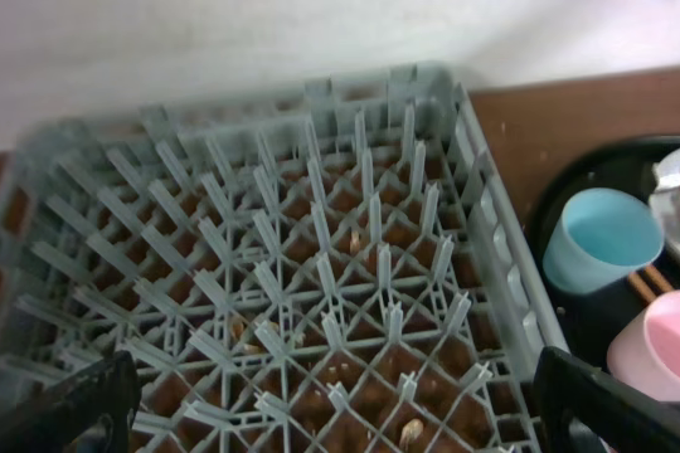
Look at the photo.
Straight-line range from the fingertips to the small blue cup: 15.0 inches.
